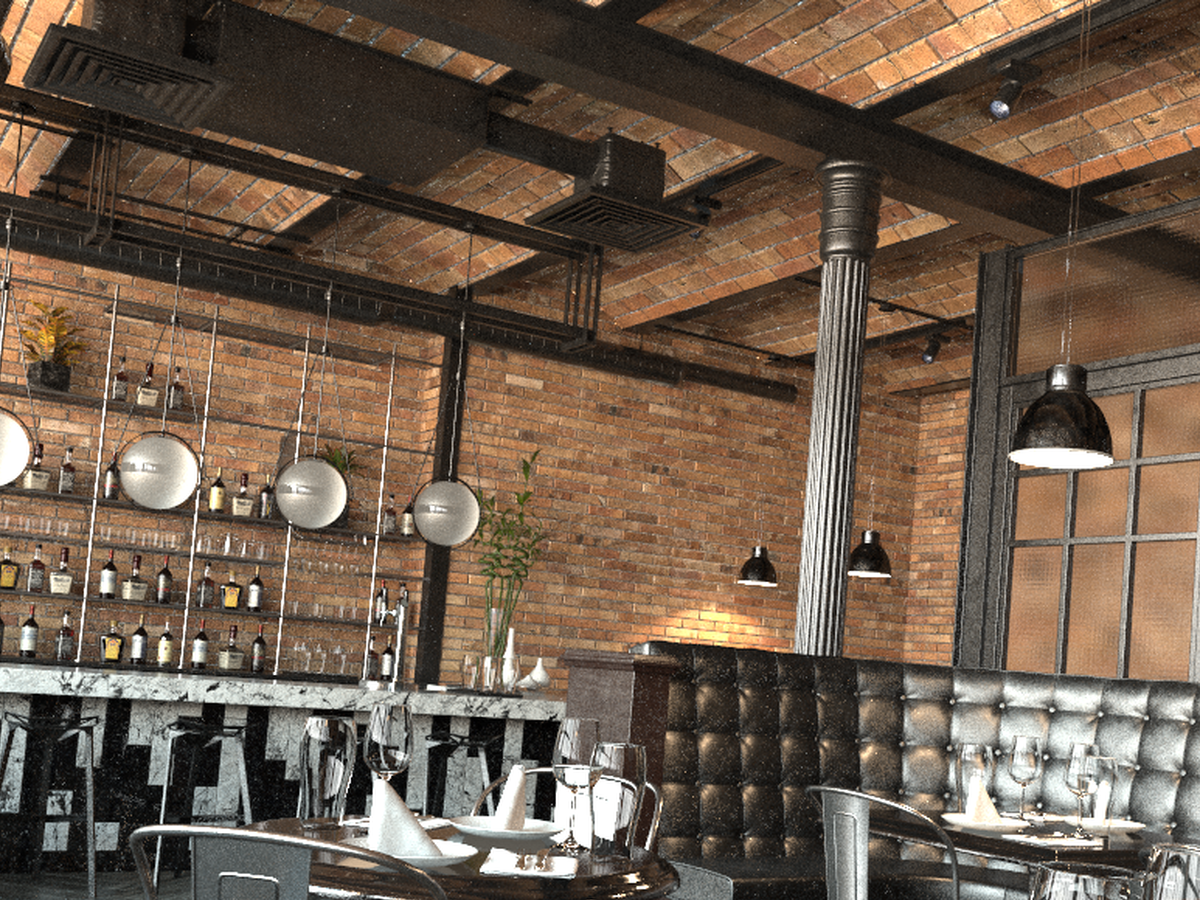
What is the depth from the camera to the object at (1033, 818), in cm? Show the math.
Edge pixels: (1000, 817), (1075, 820)
Actual span parallel to the image plane ≈ 22.2 cm
Span in pixels = √((1075 - 1000)² + (820 - 817)²) = 75 px
Focal length ≈ 1380 px
Depth = focal length · actual span / span in pixels = 1380 · 22.2 / 75 = 408.5 cm
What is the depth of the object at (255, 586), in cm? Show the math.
Edge pixels: (255, 566), (255, 612)
Actual span parallel to the image plane ≈ 28.4 cm
Span in pixels = 612 - 566 = 46 px
Depth = focal length · actual span / span in pixels = 1380 · 28.4 / 46 = 852.0 cm
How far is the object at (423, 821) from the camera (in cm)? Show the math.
Edge pixels: (340, 822), (451, 823)
Actual span parallel to the image plane ≈ 22.2 cm
Span in pixels = √((451 - 340)² + (823 - 822)²) = 111 px
Depth = focal length · actual span / span in pixels = 1380 · 22.2 / 111 = 276.0 cm
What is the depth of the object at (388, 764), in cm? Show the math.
Edge pixels: (378, 703), (378, 831)
Actual span parallel to the image plane ≈ 24.0 cm
Span in pixels = 831 - 703 = 128 px
Depth = focal length · actual span / span in pixels = 1380 · 24.0 / 128 = 258.8 cm
